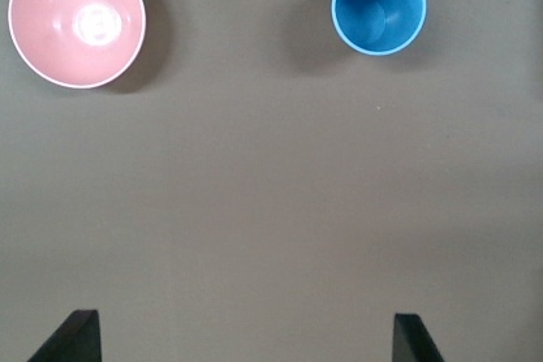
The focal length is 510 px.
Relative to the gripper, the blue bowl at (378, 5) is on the right.
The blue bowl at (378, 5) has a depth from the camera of 0.535m.
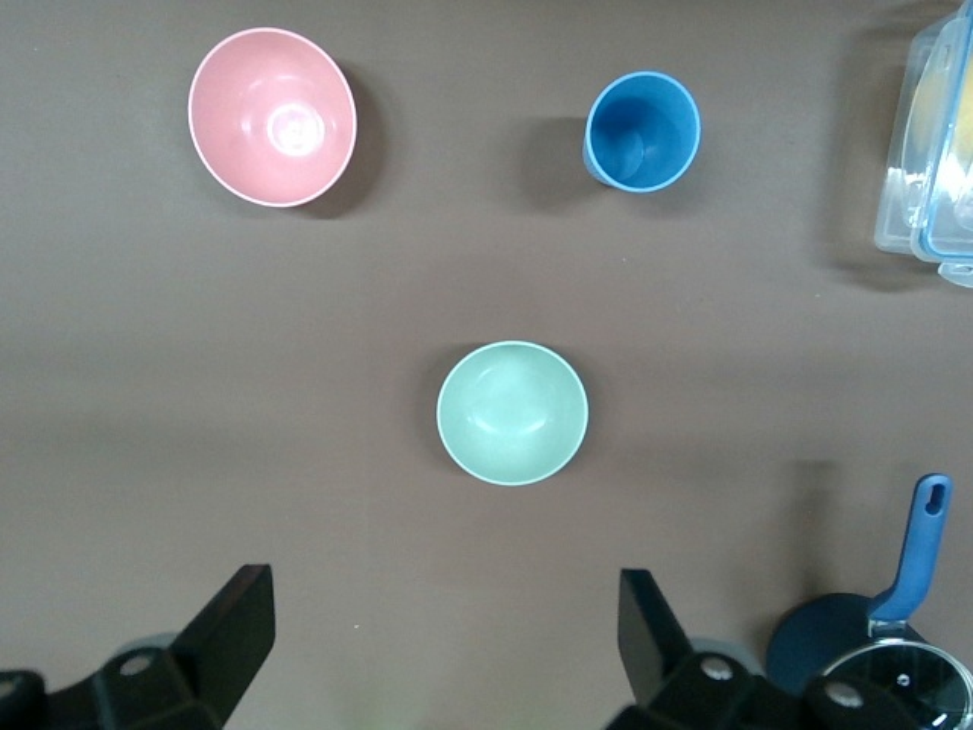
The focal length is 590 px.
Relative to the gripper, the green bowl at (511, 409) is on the right.
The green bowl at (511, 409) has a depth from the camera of 0.581m.
